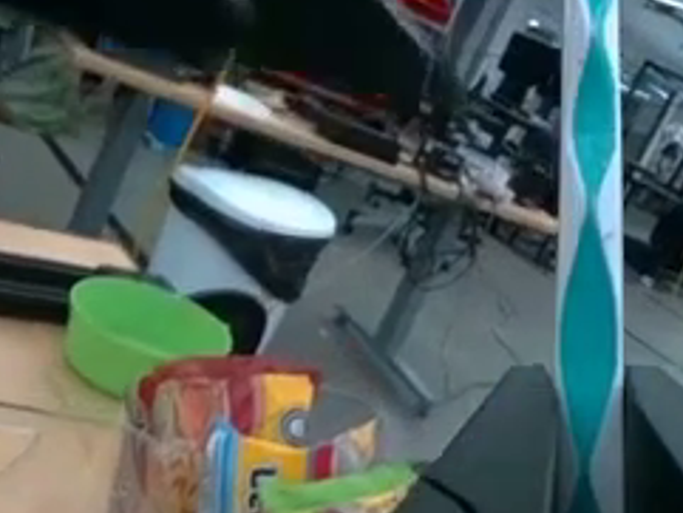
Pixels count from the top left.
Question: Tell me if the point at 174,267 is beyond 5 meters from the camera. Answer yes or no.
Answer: no

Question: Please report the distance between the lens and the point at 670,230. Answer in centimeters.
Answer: about 493.8 centimeters

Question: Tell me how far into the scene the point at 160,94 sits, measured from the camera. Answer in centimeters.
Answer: about 225.4 centimeters

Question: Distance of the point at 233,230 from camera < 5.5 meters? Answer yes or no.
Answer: yes

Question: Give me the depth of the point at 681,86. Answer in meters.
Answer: about 4.913 meters

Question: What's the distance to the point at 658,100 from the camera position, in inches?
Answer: about 196.4 inches

